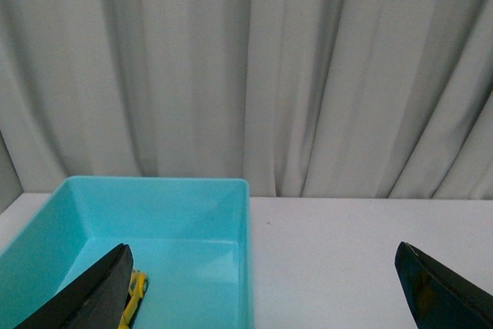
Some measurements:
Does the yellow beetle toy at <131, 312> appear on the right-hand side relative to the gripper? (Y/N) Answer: N
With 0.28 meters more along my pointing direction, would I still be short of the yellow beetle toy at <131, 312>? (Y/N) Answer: N
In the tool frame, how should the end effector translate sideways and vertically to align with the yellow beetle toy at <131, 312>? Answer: 0.113 meters to the left, then 0.233 meters down
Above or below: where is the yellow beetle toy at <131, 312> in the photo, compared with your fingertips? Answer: below
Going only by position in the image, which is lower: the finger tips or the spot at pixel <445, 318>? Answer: the spot at pixel <445, 318>
